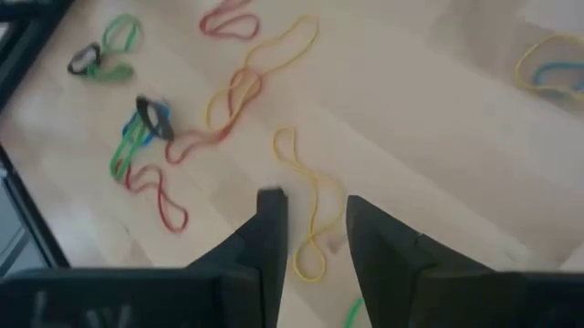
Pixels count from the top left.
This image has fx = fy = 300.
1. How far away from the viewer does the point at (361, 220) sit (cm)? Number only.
8.9
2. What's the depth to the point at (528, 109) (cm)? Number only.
21.4
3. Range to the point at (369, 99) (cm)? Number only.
25.9
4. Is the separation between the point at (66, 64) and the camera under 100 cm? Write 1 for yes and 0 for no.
1
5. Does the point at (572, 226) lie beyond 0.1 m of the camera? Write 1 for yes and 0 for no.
1
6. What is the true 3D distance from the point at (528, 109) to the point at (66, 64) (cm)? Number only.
56.3
